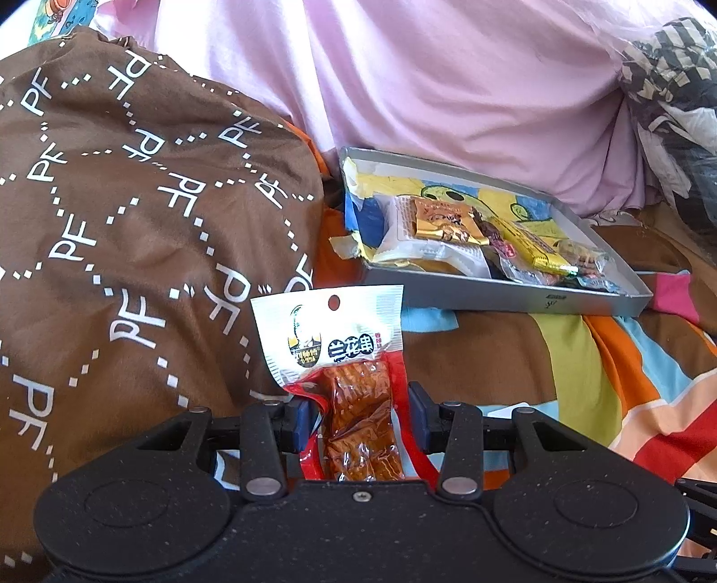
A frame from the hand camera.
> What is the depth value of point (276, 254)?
It's roughly 20.4 cm from the lens.
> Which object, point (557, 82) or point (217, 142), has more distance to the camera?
point (557, 82)
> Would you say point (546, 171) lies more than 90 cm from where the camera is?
No.
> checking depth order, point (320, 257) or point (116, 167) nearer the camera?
Point (116, 167).
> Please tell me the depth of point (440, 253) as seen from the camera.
The camera is 23.9 cm from point (440, 253).
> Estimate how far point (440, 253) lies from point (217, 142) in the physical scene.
The distance is about 18.6 cm.
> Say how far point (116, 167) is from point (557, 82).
Straight line: 58.3 cm.
